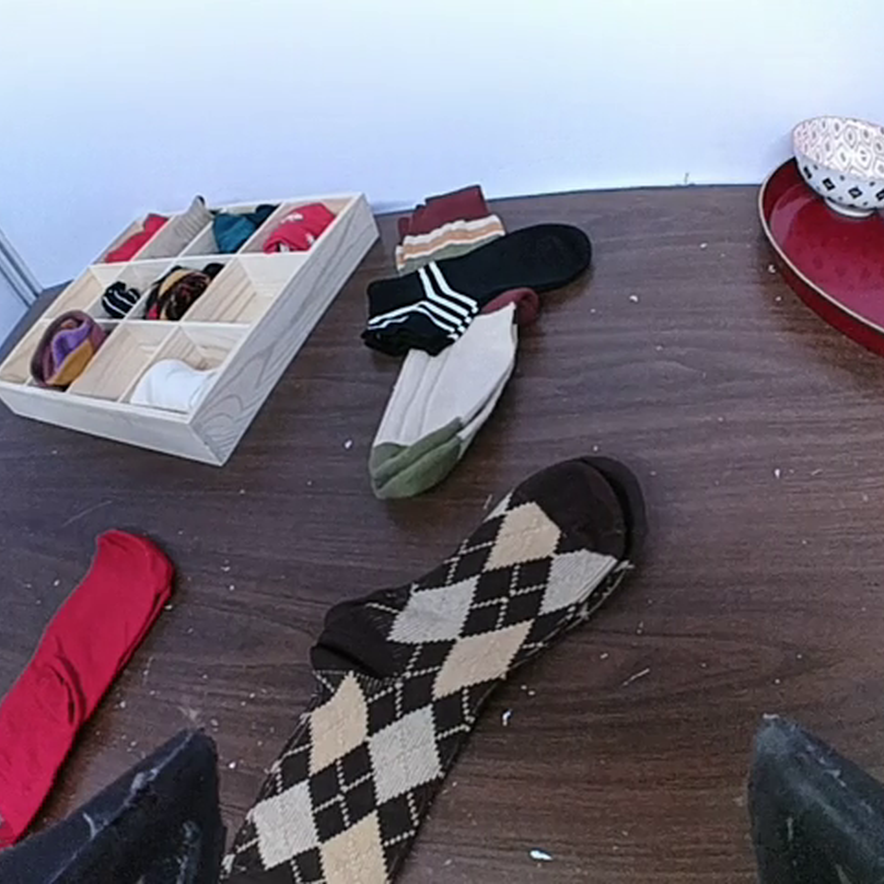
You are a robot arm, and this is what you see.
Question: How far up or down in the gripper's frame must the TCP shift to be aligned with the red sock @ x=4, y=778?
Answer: 8.6 inches down.

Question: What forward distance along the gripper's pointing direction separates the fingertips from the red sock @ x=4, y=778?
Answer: 4.1 inches forward.

